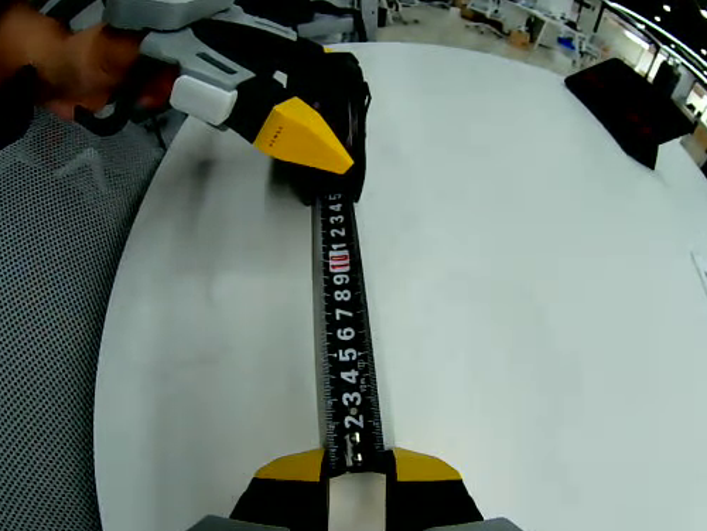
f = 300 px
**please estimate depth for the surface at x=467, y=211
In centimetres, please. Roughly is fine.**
I'd say 19 centimetres.

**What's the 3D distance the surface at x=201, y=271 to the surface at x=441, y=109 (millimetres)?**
They're about 254 millimetres apart.

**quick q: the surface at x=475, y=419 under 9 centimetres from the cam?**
No.

